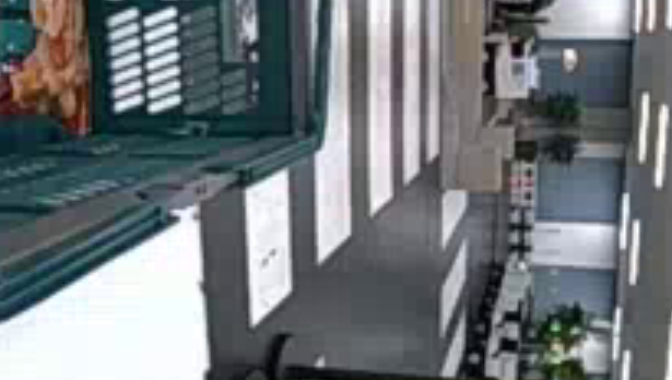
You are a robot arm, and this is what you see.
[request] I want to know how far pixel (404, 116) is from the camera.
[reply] It's about 194.7 in away.
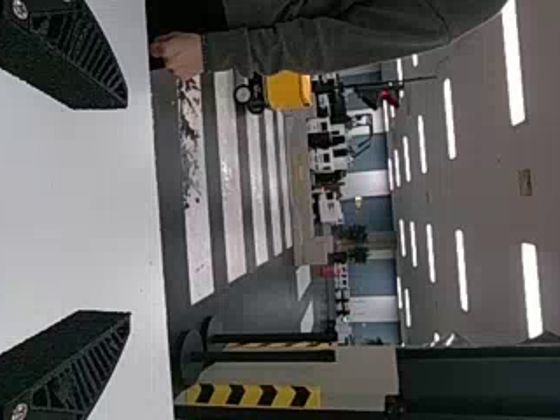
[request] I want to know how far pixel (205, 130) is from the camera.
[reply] It's about 112.9 in away.
